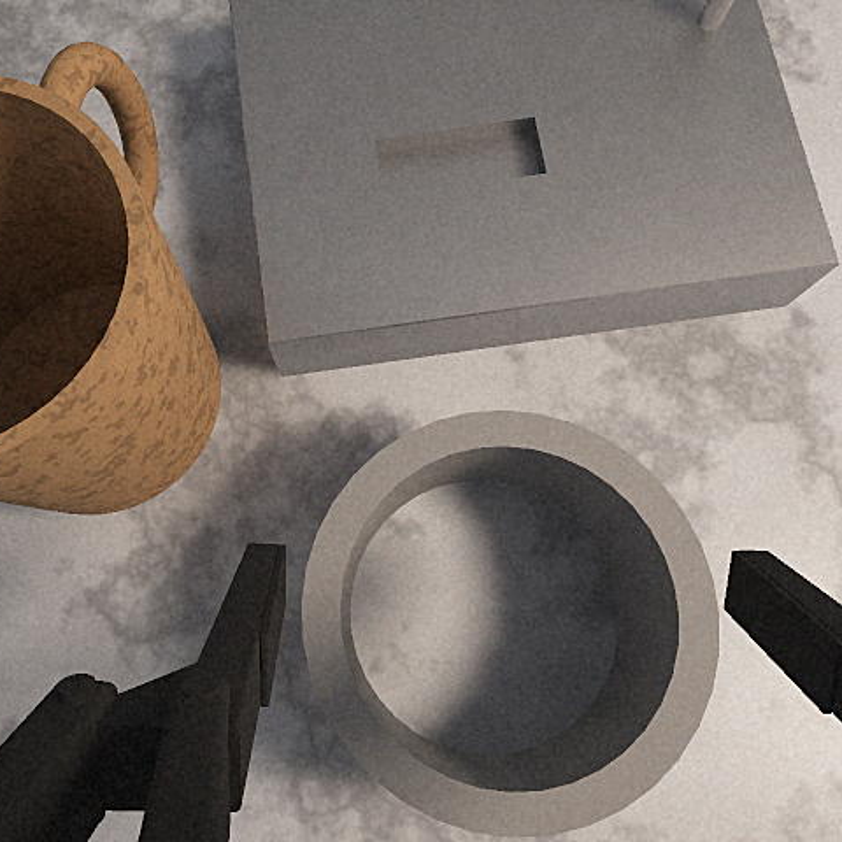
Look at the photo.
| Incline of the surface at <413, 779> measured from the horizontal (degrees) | 0 |
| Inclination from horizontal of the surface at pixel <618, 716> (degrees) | 90 |
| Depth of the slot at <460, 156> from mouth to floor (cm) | 0.7 |
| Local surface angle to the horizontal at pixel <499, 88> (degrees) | 0 |
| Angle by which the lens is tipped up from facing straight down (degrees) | 14 |
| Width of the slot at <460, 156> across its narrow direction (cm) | 1.8 |
